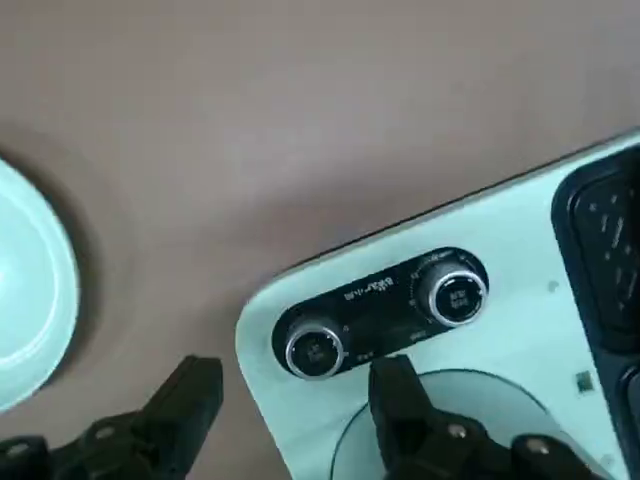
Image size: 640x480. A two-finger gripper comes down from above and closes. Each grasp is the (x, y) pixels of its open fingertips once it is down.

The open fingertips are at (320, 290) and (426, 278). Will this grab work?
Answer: No

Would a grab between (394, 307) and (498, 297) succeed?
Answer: Yes

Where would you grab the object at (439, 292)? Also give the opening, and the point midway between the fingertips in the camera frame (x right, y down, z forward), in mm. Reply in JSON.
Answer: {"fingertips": [[412, 328], [478, 252]], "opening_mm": 58, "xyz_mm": [70, 27, 224]}

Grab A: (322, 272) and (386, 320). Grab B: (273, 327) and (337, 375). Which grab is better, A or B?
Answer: B

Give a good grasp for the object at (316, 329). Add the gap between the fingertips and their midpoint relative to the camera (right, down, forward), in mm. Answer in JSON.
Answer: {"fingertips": [[269, 341], [366, 341]], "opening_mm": 57, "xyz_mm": [-3, 57, 227]}

